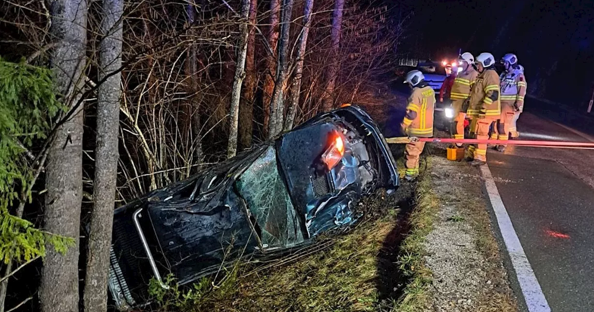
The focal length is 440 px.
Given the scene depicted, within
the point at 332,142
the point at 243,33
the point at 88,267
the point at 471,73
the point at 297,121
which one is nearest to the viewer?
the point at 88,267

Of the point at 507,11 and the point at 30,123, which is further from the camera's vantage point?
the point at 507,11

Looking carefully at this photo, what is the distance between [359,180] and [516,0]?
1122 inches

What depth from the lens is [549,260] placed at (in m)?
3.62

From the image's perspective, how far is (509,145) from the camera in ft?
25.6

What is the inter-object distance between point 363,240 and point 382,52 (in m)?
8.13

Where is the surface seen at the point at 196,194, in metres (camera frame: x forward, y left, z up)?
(3.66, 0.84, -0.32)

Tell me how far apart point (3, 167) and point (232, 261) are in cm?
185

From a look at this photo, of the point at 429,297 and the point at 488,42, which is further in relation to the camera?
the point at 488,42

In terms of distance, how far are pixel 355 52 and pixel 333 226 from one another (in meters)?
7.04

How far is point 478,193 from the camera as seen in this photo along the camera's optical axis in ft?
16.9

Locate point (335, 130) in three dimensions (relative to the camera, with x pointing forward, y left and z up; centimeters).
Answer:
(400, -35, 23)

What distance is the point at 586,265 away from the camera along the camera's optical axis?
356cm

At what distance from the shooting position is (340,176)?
4.09 m

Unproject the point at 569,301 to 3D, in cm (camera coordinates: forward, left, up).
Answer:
(305, -190, -101)

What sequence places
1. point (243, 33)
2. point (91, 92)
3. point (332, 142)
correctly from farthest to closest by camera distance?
1. point (243, 33)
2. point (332, 142)
3. point (91, 92)

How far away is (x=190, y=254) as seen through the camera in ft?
12.0

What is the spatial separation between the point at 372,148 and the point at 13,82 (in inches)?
118

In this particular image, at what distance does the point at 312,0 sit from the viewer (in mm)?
6663

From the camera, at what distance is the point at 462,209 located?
4585mm

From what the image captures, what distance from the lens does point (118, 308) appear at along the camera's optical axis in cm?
363

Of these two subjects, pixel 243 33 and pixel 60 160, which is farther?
pixel 243 33

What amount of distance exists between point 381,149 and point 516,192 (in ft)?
7.06
